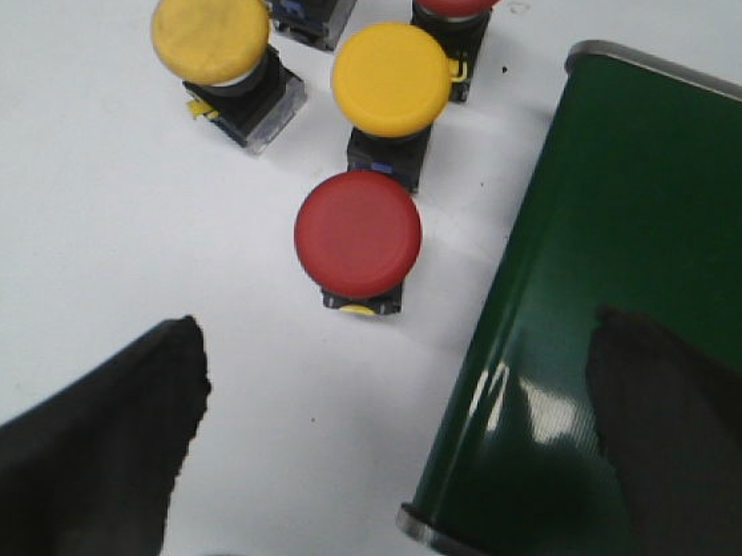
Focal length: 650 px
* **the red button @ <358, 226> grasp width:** 4 cm
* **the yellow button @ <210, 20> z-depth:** 21 cm
